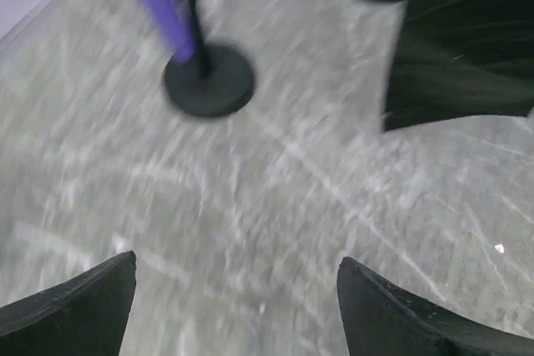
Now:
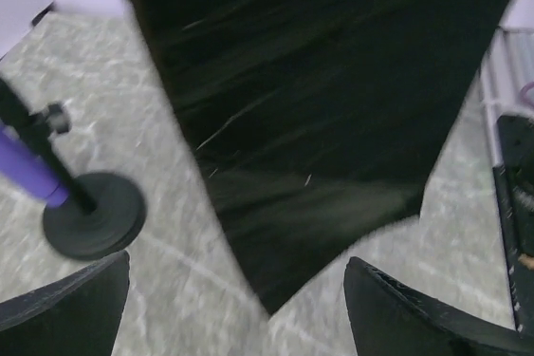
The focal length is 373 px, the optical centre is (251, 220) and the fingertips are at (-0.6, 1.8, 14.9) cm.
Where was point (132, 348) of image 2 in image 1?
[222, 199]
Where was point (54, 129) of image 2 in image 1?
out of view
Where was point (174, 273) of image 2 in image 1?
[270, 148]
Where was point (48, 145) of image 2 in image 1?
out of view
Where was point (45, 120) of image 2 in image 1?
out of view
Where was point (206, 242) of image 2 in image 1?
[304, 128]
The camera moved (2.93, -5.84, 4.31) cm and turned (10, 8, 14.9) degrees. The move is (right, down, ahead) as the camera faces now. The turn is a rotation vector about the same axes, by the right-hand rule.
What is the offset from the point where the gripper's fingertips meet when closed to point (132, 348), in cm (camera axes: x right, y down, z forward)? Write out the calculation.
Match in image 1: (222, 199)
Lens distortion: small
With the camera's turn undone = (222, 199) rotated by (-10, -8, -14.9) degrees = (173, 279)
Disparity in y = 279 − 348 = -69 px
Pixels from centre = 279 − 220 = 59 px
Depth = (focal length × move down − pixels from centre × move ahead) / disparity = (373 × (-5.84) − 59 × 4.31) / (-69) = (-2178.32 − 254.29) / (-69) = -2432.61 / (-69) = 35.3 cm
Right of the camera = (x − centre x) × depth / focal length = (132 − 251) × 35.3 / 373 = -11.3 cm
Down from the camera = (y − centre y) × depth / focal length = (348 − 220) × 35.3 / 373 = 12.1 cm
From the fingertips = (right, down, depth) − fingertips = (-11.3, 12.1, 35.3) − (-0.6, 1.8, 14.9) = (-10.7, 10.3, 20.4) cm
Is that point where the fingertips would close? no
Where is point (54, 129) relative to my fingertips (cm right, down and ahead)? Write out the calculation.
Match in image 1: out of view, so can't triangulate
Depth ≈ 30.5 cm
Right of the camera ≈ -16.3 cm
Down from the camera ≈ -7.5 cm
From the fingertips = (right, down, depth) − fingertips = (-16.3, -7.5, 30.5) − (-0.6, 1.8, 14.9) = (-15.7, -9.3, 15.6) cm
Is that point where the fingertips would close? no
